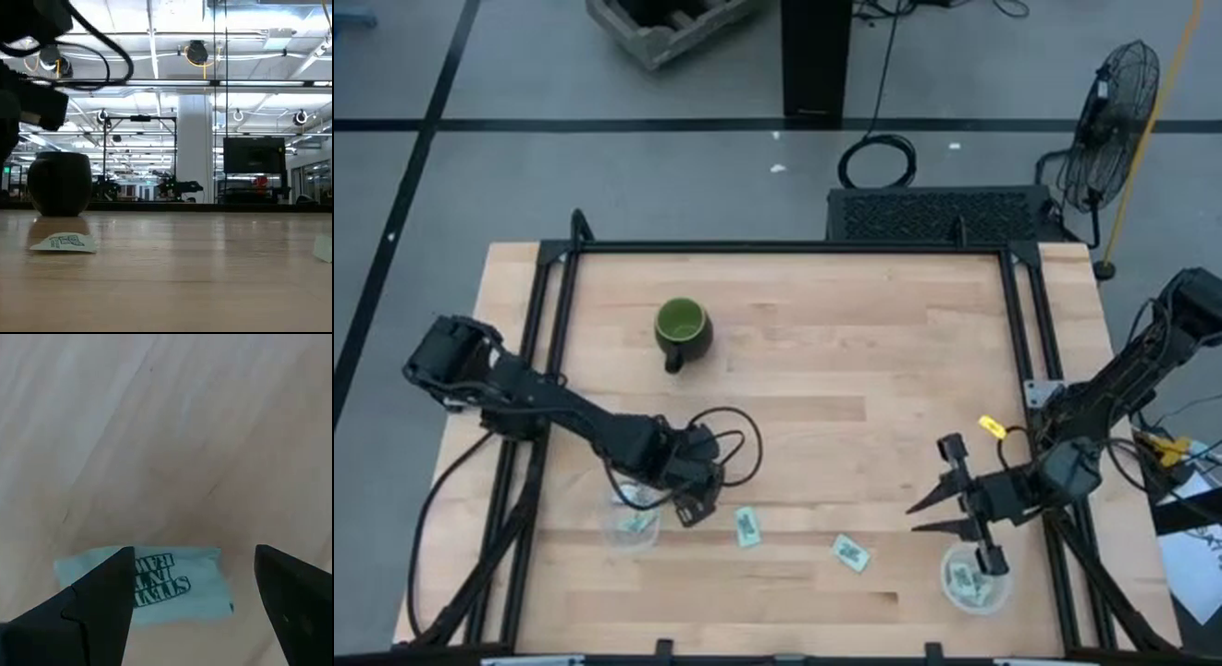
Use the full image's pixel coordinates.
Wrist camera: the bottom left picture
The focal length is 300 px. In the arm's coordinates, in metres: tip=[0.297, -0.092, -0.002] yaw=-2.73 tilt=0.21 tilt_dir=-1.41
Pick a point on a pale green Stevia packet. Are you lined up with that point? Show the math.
Pale green Stevia packet: pixel (151, 585)
Going straight down, the gripper lands at: (191, 550)
Error right in the picture ~ -0.015 m
Error up in the picture ~ -0.013 m
Picture right, in the arm's axes = (cos(yaw), sin(yaw)) = (cos(-2.73), sin(-2.73)) = (-0.916, -0.400)
Picture up, in the arm's axes = (-sin(yaw), cos(yaw)) = (0.400, -0.916)
Move = error right * picture right + error up * picture up = -0.015 * (-0.916, -0.400) + (-0.013) * (0.400, -0.916) = (0.009, 0.018) m
Target = tip + move = (0.297, -0.092) + (0.009, 0.018) = (0.306, -0.074) m
Distance to move = sqrt(0.009**2 + 0.018**2) = 0.02012 m
Lined up (within 0.02 m)? 0.02012 >= 0.02, so no
